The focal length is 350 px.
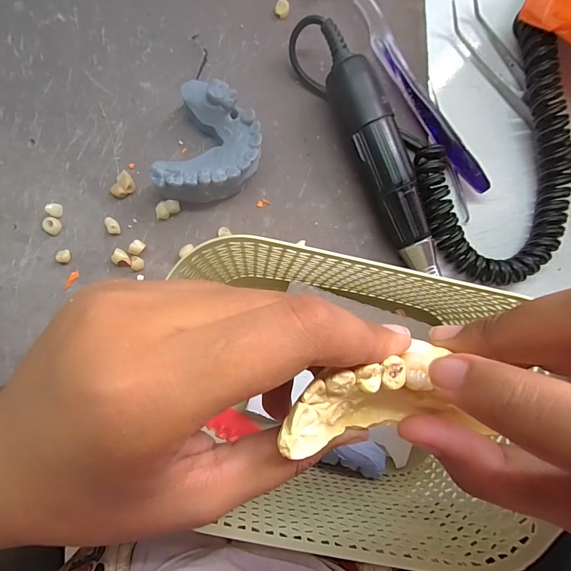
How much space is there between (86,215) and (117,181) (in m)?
0.028

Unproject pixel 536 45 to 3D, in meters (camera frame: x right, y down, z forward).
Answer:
(0.141, -0.135, 0.226)

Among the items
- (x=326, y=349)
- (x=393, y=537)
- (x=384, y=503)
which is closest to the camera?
(x=326, y=349)

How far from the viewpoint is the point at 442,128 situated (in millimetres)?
223

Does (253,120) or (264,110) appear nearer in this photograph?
(253,120)

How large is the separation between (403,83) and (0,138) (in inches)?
9.69

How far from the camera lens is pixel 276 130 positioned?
227mm

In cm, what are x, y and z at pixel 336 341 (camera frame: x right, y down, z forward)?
(1.1, 1.3, 8.1)

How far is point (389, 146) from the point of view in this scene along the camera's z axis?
0.669 ft

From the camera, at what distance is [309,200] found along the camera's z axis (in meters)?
0.226

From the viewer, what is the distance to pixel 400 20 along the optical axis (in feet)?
0.772

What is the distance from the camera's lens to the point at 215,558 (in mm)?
140

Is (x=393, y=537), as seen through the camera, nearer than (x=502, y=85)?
Yes

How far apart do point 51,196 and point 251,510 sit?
8.27 inches

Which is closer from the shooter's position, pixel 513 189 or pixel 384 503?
pixel 384 503

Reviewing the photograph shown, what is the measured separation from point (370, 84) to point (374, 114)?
1.6 centimetres

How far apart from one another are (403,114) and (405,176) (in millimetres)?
55

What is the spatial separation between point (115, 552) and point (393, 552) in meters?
0.145

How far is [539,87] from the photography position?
0.225 meters

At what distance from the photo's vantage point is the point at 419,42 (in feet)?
0.768

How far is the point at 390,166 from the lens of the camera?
20.4 centimetres

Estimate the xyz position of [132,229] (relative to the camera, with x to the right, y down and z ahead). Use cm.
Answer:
(-9.5, -3.4, 21.2)

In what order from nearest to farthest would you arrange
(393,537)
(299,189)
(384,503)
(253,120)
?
(393,537), (384,503), (253,120), (299,189)
